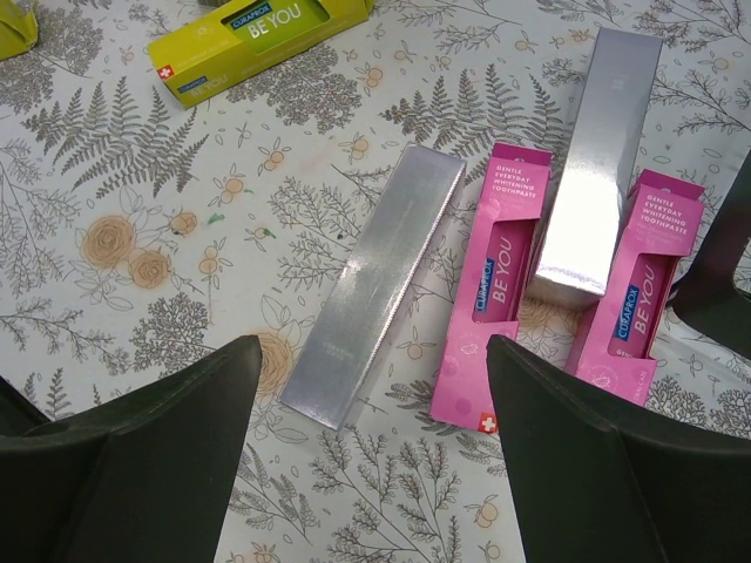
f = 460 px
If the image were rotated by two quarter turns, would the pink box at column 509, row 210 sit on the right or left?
Left.
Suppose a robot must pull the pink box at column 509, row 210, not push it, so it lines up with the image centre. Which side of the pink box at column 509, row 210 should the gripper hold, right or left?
Left.
